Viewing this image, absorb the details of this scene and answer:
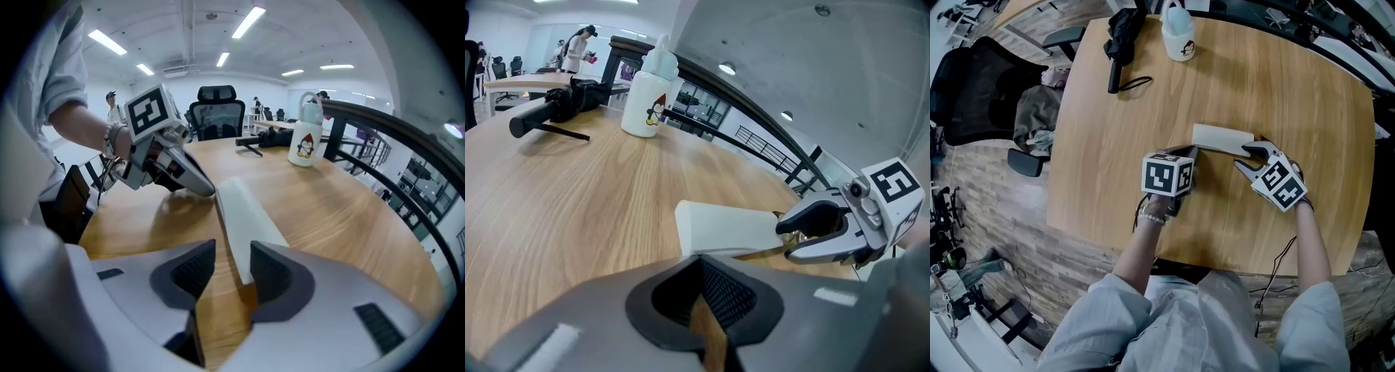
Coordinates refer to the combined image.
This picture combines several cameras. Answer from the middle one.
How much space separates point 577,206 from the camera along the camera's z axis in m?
0.097

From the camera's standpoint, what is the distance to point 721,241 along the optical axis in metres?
0.131

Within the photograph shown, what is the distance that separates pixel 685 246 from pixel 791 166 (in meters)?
6.378

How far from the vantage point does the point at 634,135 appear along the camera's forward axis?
0.848ft

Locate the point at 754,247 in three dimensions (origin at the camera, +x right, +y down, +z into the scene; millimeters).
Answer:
(71, 76, 145)

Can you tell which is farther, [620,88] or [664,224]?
[620,88]

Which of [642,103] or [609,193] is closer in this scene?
[609,193]

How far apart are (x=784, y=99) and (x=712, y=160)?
567.0 centimetres

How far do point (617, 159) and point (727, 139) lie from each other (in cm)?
67.3

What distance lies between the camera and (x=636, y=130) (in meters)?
0.253

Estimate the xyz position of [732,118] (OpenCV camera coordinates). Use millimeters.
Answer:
(1532, -3023, 5381)

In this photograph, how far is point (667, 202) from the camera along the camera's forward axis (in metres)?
0.160

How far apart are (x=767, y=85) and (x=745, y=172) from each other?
557.6cm

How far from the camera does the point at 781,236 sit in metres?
0.181

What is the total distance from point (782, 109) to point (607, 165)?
611.6cm

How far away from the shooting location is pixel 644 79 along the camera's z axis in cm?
19.7

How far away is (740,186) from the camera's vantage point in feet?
1.010

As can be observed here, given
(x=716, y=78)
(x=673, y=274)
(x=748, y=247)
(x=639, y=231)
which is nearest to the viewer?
(x=673, y=274)

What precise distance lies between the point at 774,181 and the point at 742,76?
5714mm

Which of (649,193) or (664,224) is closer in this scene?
(664,224)

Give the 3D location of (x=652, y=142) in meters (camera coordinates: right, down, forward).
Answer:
(-0.100, -0.099, 0.275)

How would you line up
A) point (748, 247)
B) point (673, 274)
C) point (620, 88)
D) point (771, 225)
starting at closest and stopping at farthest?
point (673, 274), point (748, 247), point (771, 225), point (620, 88)

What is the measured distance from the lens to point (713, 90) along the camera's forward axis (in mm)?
522
